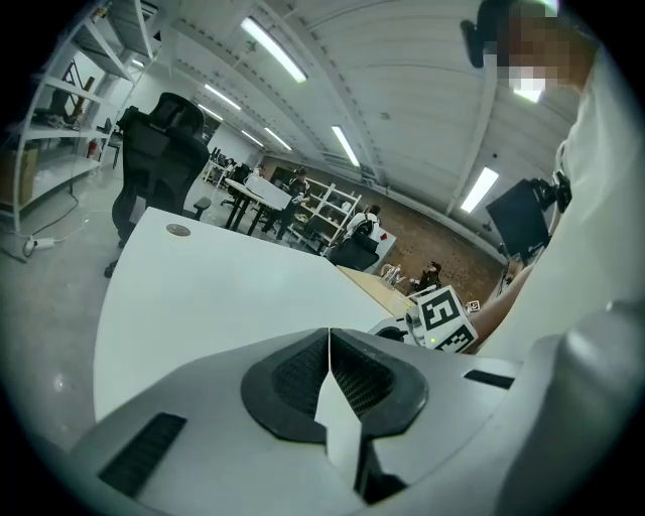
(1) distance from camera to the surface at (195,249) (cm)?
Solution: 25.9
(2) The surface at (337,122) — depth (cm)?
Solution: 254.1
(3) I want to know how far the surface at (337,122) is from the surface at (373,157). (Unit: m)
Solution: 1.097
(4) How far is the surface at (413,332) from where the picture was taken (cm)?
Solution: 20.7
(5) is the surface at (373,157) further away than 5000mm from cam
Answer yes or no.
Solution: No.
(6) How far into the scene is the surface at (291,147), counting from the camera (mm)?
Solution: 4498
